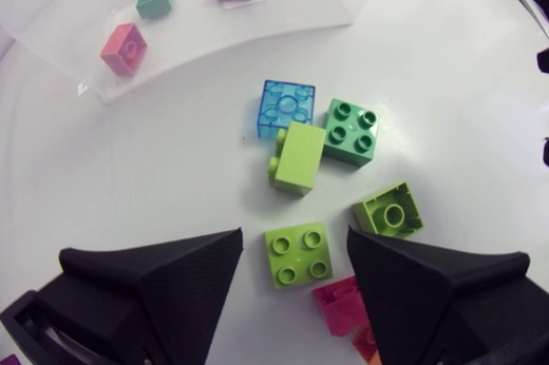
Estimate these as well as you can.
the lime brick breadth (mm):
32
